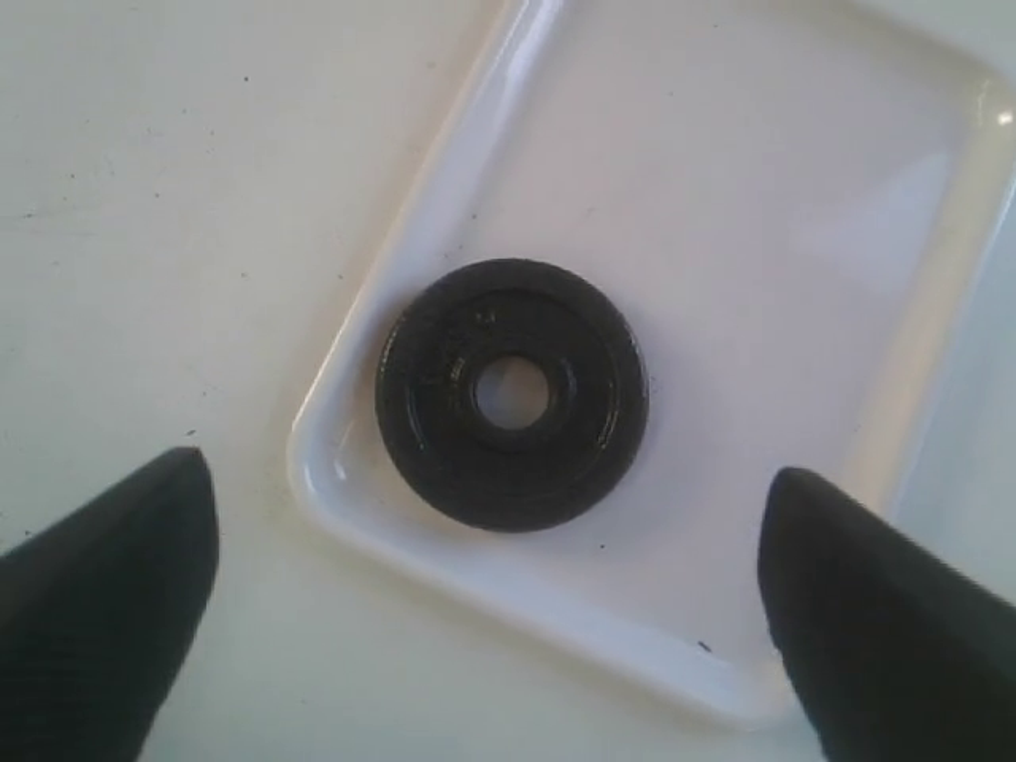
<question>how wide the black plate is? [cm] A rough figure will do.</question>
<answer>9</answer>
<question>Camera distance of the black plate? [cm] A rough figure will do.</question>
<answer>27</answer>
<question>Estimate how far from the lens the white tray is. [cm] A rough figure will do.</question>
<answer>29</answer>
